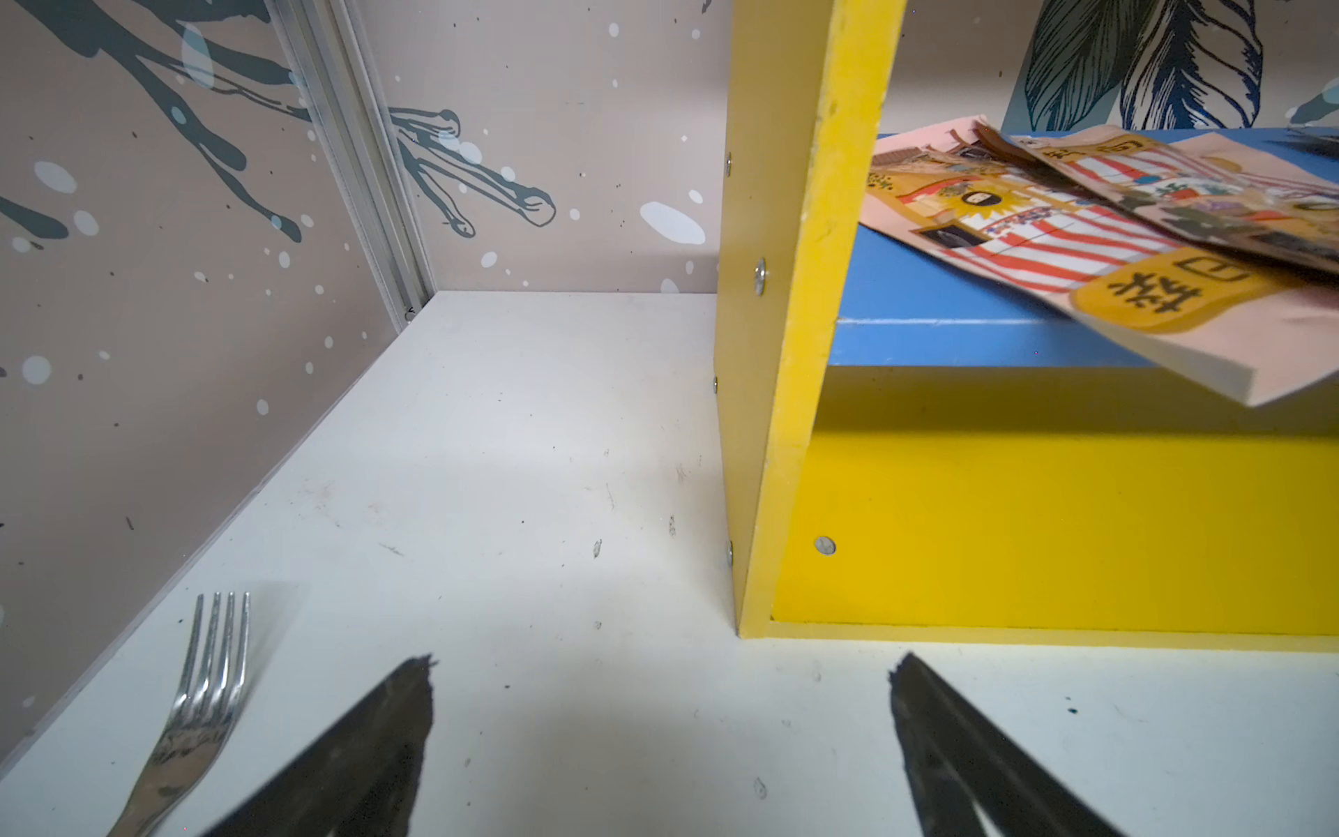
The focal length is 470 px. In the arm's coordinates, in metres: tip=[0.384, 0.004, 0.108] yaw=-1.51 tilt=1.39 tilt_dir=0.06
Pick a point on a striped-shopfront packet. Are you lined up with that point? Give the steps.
Striped-shopfront packet: pixel (1052, 240)
Where the gripper would land if lowered vertically: (666, 823)
Gap right in the image ≈ 0.110 m
Gap up in the image ≈ 0.086 m
Image right, in the arm's axes = (cos(yaw), sin(yaw)) = (cos(-1.51), sin(-1.51)) = (0.061, -0.998)
Image up, in the arm's axes = (-sin(yaw), cos(yaw)) = (0.998, 0.061)
Move = gap right × image right + gap up × image up = 0.110 × (0.061, -0.998) + 0.086 × (0.998, 0.061) = (0.093, -0.105) m
New position = tip + move = (0.384, 0.004) + (0.093, -0.105) = (0.477, -0.101) m
Length of the move = √(0.093² + (-0.105)²) = 0.140 m
Lined up (within 0.02 m)? 0.140 ≥ 0.02, so no
